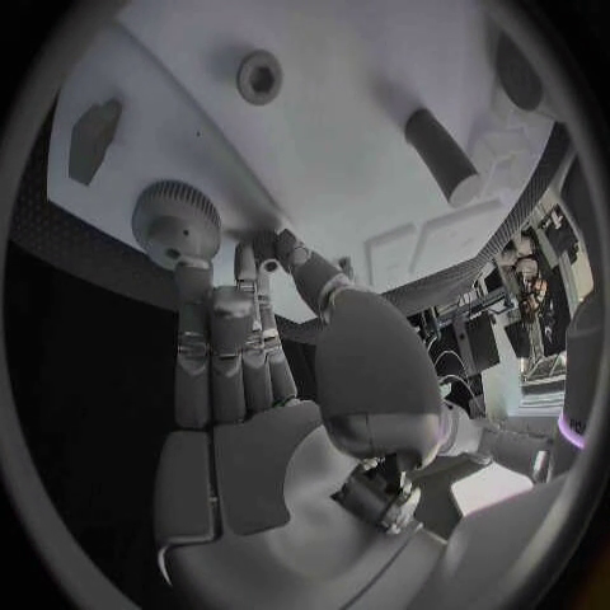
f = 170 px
Prompt: From where this photo was taken, how far away is the gear at (176, 220) in inches? Digits only.
Response: 2.9

Prompt: What depth would a depth sensor at the camera report for pixel (388, 273) in inches? Digits only.
Response: 8.3

Prompt: What's the depth to pixel (177, 252) in inches? Digits only.
Response: 3.5

Prompt: So how far away from us is pixel (245, 201) in this picture in inches? Digits only.
Response: 3.8

